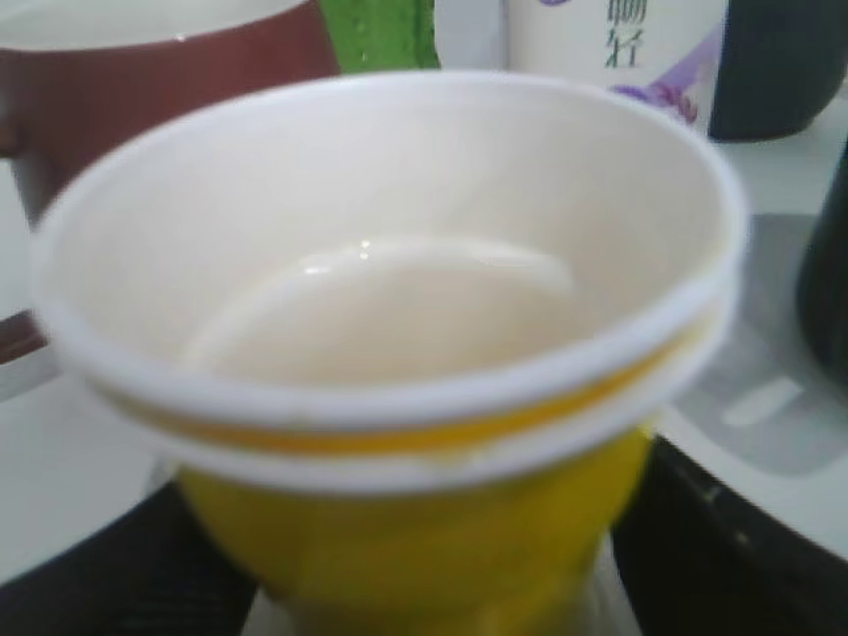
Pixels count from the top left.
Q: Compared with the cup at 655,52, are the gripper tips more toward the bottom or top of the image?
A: bottom
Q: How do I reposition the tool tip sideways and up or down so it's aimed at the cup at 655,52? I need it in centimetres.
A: right 5.3 cm; up 7.4 cm
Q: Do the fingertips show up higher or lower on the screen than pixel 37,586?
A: higher
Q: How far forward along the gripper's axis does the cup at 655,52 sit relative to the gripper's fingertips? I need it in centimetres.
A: 7.3 cm
